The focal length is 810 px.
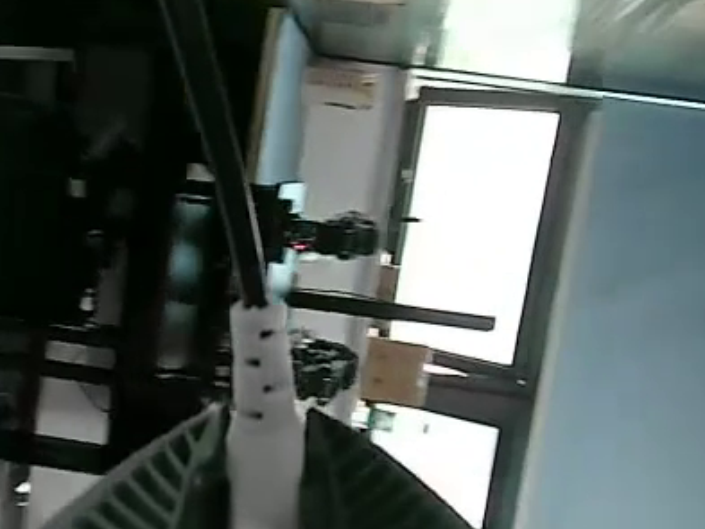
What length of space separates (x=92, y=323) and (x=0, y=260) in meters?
0.23

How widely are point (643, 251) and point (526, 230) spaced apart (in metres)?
0.34

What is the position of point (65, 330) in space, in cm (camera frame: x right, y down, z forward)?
(-59.5, 13.8, 164.7)

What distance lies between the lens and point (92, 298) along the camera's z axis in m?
1.66

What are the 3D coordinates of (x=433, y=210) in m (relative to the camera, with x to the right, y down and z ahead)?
(0.256, -0.171, 2.601)

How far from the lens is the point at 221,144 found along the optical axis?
4.66 inches

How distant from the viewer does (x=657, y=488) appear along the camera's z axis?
2.41 meters

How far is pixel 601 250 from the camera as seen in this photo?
242.8 cm

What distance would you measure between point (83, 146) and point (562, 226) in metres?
1.41

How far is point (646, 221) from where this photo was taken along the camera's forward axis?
94.63 inches

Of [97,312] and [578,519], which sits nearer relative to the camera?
[97,312]

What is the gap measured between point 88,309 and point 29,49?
0.59 metres

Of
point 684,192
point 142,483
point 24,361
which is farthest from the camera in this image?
point 684,192

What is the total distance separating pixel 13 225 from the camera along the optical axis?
1642 millimetres

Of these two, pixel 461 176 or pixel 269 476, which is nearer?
pixel 269 476

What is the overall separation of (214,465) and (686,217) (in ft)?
8.12

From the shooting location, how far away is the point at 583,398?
243.5cm

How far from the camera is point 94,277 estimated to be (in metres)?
1.66

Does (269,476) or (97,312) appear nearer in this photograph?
(269,476)

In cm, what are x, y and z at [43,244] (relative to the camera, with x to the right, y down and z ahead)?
(-63.9, -4.1, 164.5)

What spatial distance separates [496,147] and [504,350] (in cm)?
63.0

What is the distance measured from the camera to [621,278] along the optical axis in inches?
95.19

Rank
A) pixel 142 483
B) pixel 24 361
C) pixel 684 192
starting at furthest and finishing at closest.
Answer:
1. pixel 684 192
2. pixel 24 361
3. pixel 142 483
